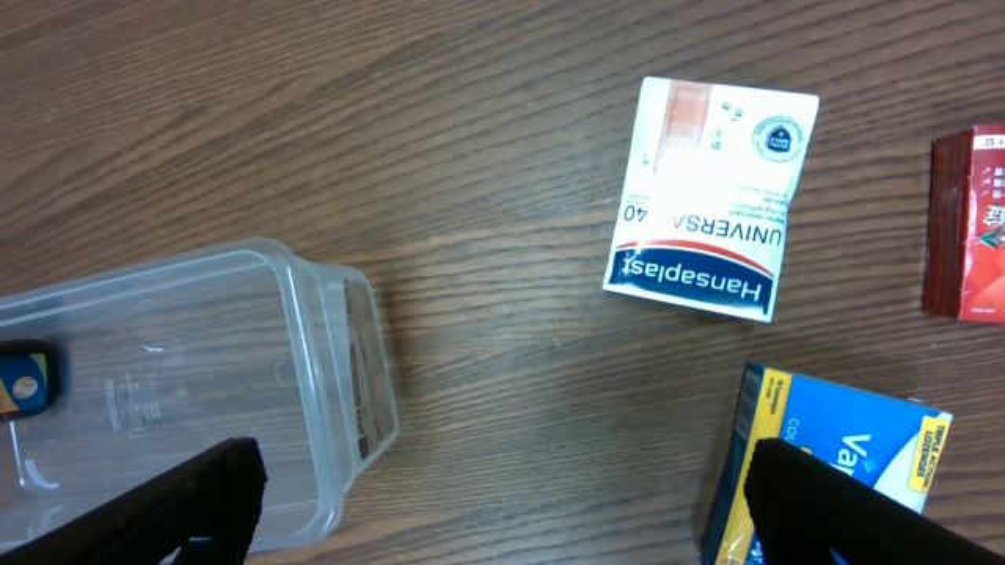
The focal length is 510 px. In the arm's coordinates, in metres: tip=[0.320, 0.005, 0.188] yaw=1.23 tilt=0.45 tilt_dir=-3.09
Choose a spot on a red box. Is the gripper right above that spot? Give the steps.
Red box: pixel (964, 277)
Where the gripper would land: (561, 336)
Offset right in the picture ≈ 0.182 m
Offset up in the picture ≈ 0.036 m
Picture right, in the arm's axes = (cos(yaw), sin(yaw)) = (cos(1.23), sin(1.23)) = (0.334, 0.942)
Picture up, in the arm's axes = (-sin(yaw), cos(yaw)) = (-0.942, 0.334)
Move = offset right × picture right + offset up × picture up = 0.182 × (0.334, 0.942) + 0.036 × (-0.942, 0.334) = (0.027, 0.183) m
Target = tip + move = (0.320, 0.005) + (0.027, 0.183) = (0.347, 0.188) m
Length of the move = √(0.027² + 0.183²) = 0.185 m
Lined up (within 0.02 m)? 0.185 ≥ 0.02, so no
